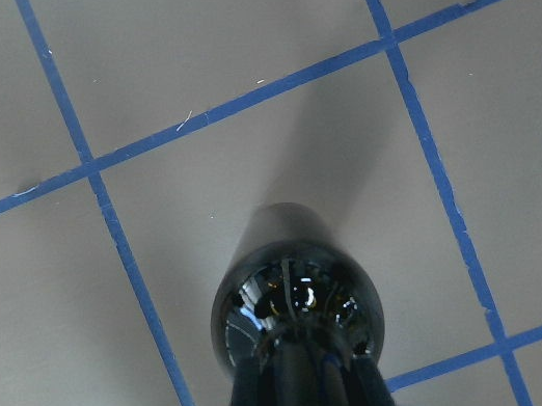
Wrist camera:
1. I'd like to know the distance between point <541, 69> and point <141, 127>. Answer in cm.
The Euclidean distance from point <541, 69> to point <141, 127> measures 29.3 centimeters.
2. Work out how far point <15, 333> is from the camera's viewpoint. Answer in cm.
From the lens, point <15, 333> is about 38.5 centimeters away.
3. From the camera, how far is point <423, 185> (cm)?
The z-distance from the camera to point <423, 185> is 35.1 centimeters.
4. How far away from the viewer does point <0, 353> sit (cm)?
In this image, the depth of point <0, 353> is roughly 38.7 centimeters.
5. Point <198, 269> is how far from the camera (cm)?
Along the camera's viewing axis, point <198, 269> is 36.9 centimeters out.
